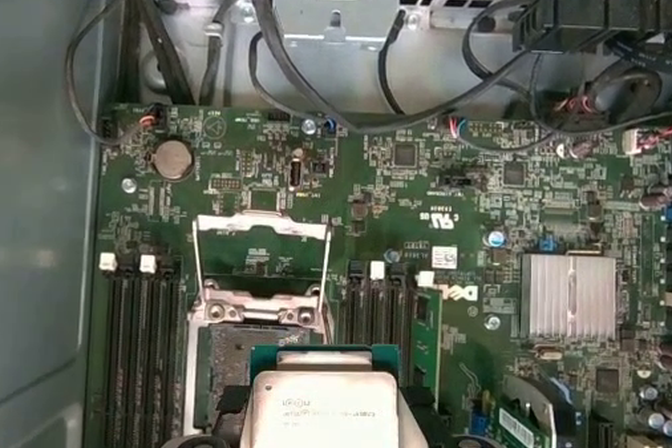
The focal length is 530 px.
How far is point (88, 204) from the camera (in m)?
0.274
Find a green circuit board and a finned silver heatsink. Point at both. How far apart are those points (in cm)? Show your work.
Green circuit board: at (411, 201), depth ≈ 27.9 cm
Finned silver heatsink: at (567, 289), depth ≈ 26.5 cm
Gap across the image ≈ 8.9 cm
Depth gap = 27.9 − 26.5 = 1.4 cm
Straight-line distance = √(gap across the image² + depth gap²) = √(8.9² + 1.4²) = 9.0 cm
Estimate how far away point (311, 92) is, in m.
0.236
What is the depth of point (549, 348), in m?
0.271
